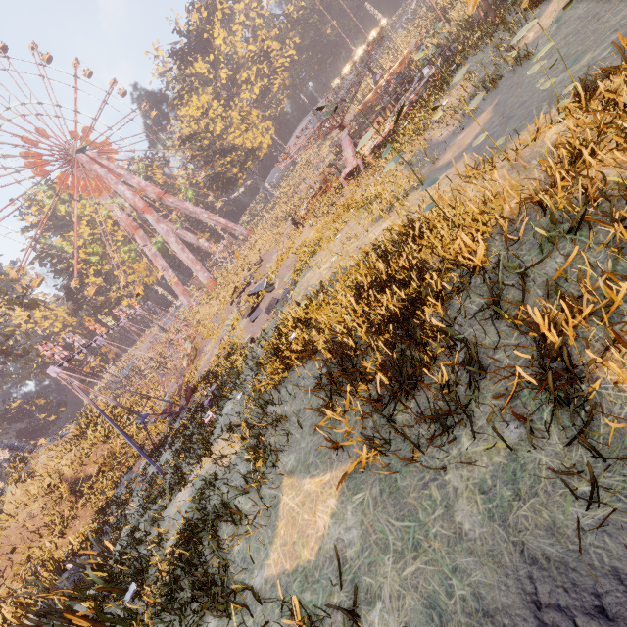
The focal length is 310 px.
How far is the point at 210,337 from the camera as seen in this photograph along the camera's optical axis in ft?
85.7

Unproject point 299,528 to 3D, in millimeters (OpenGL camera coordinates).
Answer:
(-179, -2717, -3961)

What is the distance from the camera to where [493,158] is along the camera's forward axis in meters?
6.14

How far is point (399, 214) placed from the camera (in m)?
8.20

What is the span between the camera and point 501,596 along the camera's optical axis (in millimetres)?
2211

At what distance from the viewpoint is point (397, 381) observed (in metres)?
4.04

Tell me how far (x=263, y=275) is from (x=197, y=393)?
10712 mm

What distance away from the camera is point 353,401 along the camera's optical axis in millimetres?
4734

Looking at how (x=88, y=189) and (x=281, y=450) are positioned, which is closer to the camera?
(x=281, y=450)

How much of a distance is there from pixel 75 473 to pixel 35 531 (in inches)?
129

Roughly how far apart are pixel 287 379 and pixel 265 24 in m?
96.5

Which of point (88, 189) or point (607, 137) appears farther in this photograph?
point (88, 189)

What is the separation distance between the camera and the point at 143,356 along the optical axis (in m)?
63.5

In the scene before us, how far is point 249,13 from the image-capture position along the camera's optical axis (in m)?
70.6

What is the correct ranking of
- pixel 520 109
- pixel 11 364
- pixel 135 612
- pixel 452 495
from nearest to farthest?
pixel 452 495
pixel 135 612
pixel 520 109
pixel 11 364

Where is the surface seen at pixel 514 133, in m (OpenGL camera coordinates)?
(3.92, 3.50, -6.11)

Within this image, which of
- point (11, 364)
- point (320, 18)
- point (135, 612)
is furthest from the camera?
point (11, 364)

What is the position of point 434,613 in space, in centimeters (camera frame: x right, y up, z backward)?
(94, -232, -242)

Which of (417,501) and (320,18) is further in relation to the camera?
(320,18)

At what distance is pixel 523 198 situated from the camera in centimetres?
430

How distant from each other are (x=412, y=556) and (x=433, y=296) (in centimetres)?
331

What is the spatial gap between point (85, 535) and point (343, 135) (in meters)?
26.5

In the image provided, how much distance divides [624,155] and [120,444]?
2671cm
